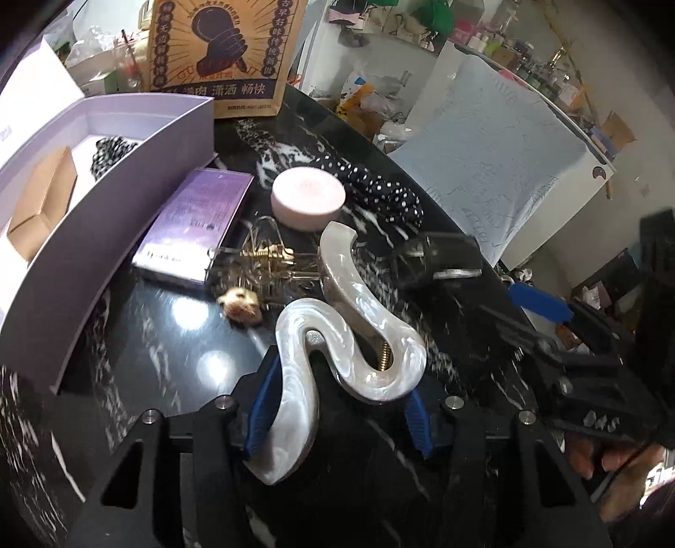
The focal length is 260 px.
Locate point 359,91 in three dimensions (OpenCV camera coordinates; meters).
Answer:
(0.167, -1.418, 1.504)

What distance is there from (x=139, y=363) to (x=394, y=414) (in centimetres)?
14.1

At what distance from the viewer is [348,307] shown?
0.11m

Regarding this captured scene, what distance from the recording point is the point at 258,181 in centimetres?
18.7

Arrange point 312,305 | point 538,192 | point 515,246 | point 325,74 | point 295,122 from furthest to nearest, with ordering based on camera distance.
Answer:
point 325,74 → point 515,246 → point 538,192 → point 295,122 → point 312,305

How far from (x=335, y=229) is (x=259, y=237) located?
5.9 centimetres

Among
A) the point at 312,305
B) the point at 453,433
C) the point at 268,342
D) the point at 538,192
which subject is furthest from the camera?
the point at 538,192

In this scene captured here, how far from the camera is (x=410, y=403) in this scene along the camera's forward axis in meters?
0.09

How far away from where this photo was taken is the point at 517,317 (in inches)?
7.72

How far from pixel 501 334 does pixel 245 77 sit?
304 mm

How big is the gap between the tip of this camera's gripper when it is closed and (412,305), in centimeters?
6.6

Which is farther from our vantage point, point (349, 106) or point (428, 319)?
point (349, 106)

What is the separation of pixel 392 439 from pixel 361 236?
136mm

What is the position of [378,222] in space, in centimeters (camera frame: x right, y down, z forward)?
(3.3, -4.9, 19.8)

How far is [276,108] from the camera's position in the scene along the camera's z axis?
0.24 meters

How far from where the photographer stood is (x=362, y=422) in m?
0.12

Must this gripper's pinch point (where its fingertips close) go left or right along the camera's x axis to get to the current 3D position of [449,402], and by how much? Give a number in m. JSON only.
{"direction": "right", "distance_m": 0.038}

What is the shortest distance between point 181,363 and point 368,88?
2.04 m

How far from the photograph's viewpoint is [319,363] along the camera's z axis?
13.2cm

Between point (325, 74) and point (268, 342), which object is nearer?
point (268, 342)

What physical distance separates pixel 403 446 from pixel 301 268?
113mm

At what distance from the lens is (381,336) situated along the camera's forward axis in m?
0.10

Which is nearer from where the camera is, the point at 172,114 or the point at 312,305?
the point at 312,305

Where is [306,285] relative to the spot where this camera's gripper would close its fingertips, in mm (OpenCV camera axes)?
(-15, -35, 4)

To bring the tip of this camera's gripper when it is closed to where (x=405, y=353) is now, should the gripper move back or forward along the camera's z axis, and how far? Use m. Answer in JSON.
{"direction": "back", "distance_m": 0.039}

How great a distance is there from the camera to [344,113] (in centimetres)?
166.7

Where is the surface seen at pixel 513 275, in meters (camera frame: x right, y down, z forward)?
(1.078, -0.058, 1.314)
